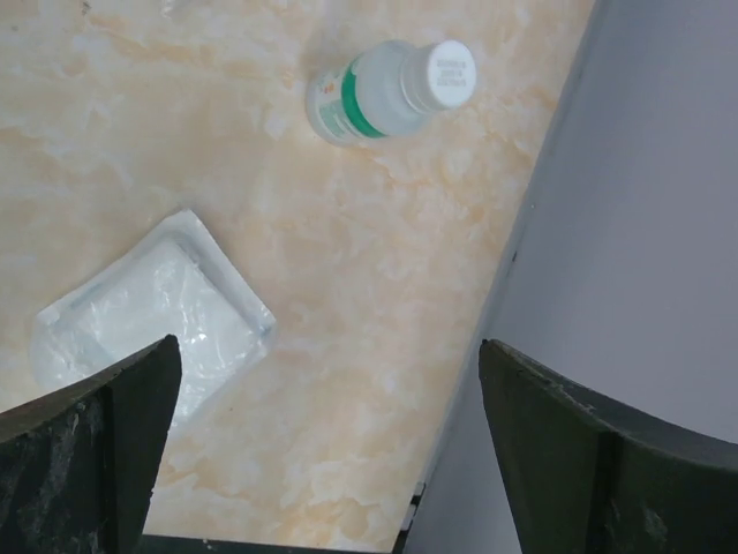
Which is closer: the point at 701,384, the point at 110,105? Tell me briefly.
Answer:
Going with the point at 110,105.
What's the depth of the point at 332,433 in this frame? Roughly is fine. Tell me briefly.
Answer:
About 13 inches.
If I drew a straight line from the point at 202,299 to the point at 91,140, how long would it be? Roughly is fine. Tell me briefly.
Answer:
About 4 inches, straight-line.
Which lies at the greater depth: the point at 91,140 or the point at 692,49? Tell me briefly.
Answer:
The point at 692,49, it's more distant.
Tell me how far into the scene the point at 73,478 sits, measured from the camera. Roughly is fine. Tell me briefly.
Answer:
Roughly 3 inches from the viewpoint.
